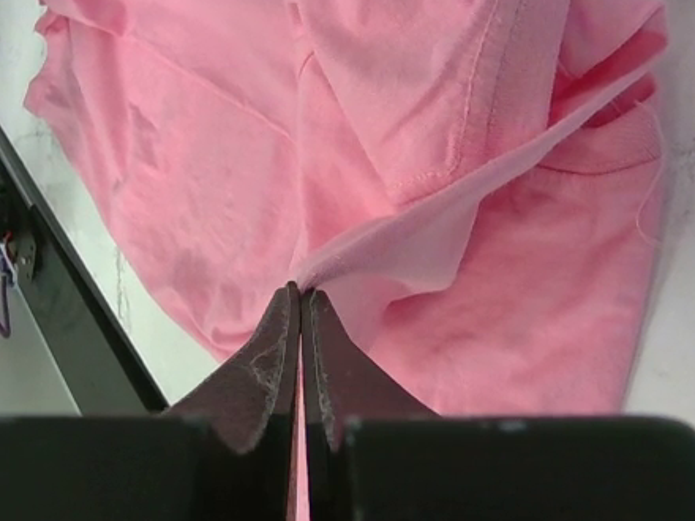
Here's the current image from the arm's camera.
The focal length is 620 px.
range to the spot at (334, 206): 26.9 cm
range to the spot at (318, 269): 15.6 cm
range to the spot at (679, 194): 20.5 cm
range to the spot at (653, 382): 22.2 cm
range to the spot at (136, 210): 45.6 cm
